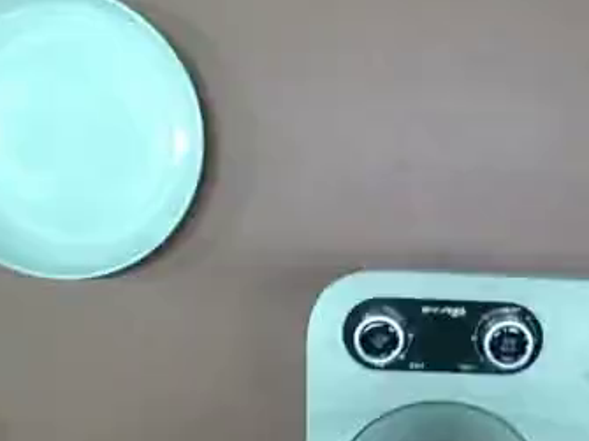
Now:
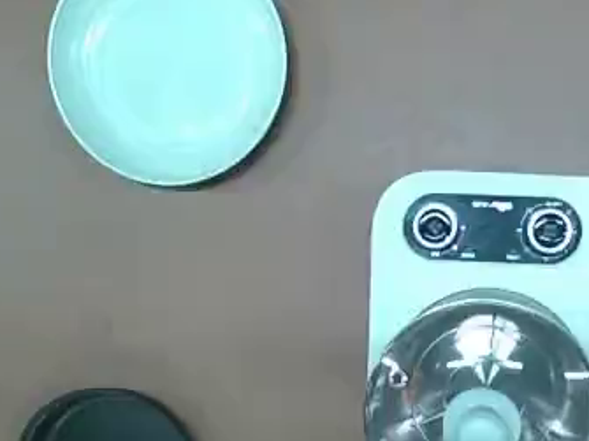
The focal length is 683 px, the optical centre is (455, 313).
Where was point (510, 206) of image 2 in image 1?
[463, 311]
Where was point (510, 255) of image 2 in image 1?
[463, 365]
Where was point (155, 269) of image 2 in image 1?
[56, 369]
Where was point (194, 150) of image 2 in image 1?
[95, 236]
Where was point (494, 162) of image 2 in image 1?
[444, 249]
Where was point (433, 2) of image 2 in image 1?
[372, 67]
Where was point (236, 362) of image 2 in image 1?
out of view
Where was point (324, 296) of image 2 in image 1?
[254, 396]
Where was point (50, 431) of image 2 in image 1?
out of view
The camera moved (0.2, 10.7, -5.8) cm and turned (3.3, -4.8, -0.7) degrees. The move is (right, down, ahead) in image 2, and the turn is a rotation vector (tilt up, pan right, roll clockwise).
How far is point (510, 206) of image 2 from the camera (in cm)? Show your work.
Match in image 1: (463, 311)
Lens distortion: small
With the camera's turn undone = (463, 311) rotated by (-3.3, 4.8, 0.7) degrees = (520, 351)
Parallax in y = 351 - 206 = 145 px
Pixels from centre = 351 - 313 = 38 px
Depth = (focal length * move down - pixels from centre * move ahead) / parallax = (683 * 10.7 - 38 * (-5.8)) / 145 = (7308.1 - (-220.4)) / 145 = 7528.5 / 145 = 51.9 cm
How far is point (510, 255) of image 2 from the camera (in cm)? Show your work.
Match in image 1: (463, 365)
Lens distortion: small
With the camera's turn undone = (463, 365) rotated by (-3.3, 4.8, 0.7) degrees = (520, 406)
Parallax in y = 406 - 255 = 151 px
Pixels from centre = 406 - 313 = 93 px
Depth = (focal length * move down - pixels from centre * move ahead) / parallax = (683 * 10.7 - 93 * (-5.8)) / 151 = (7308.1 - (-539.4)) / 151 = 7847.5 / 151 = 52.0 cm
